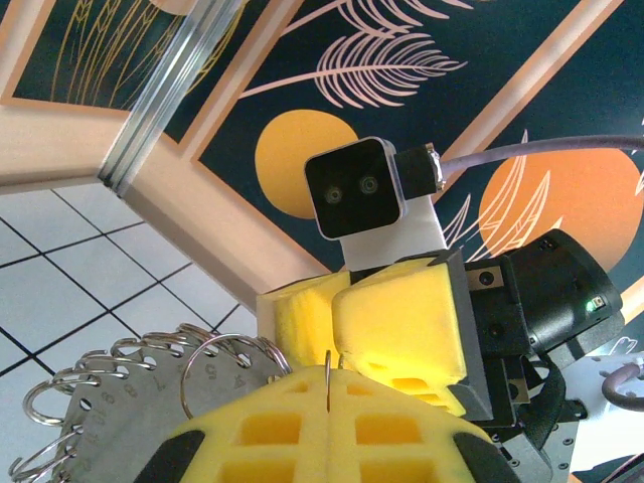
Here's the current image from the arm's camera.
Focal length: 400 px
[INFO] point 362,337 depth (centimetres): 10
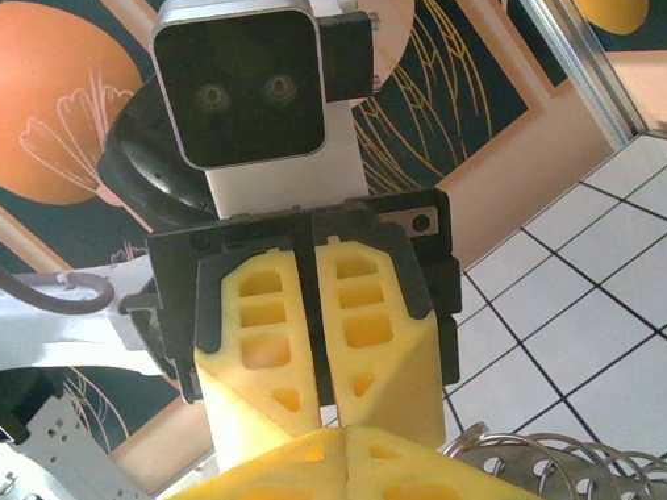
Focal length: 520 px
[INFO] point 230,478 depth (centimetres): 7
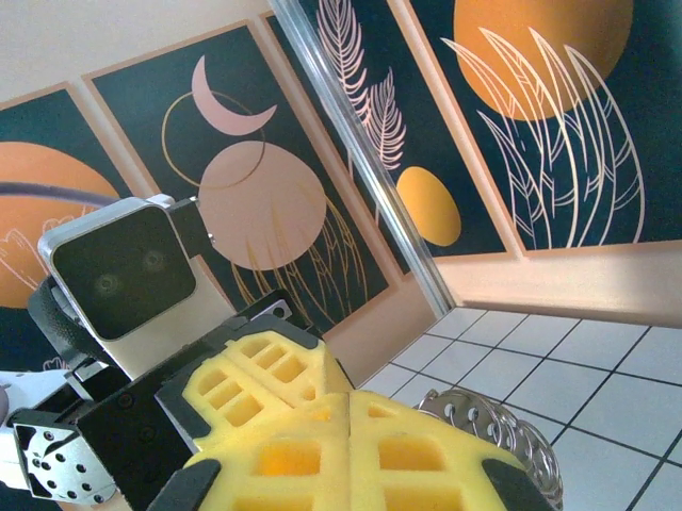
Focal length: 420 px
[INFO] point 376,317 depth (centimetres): 92
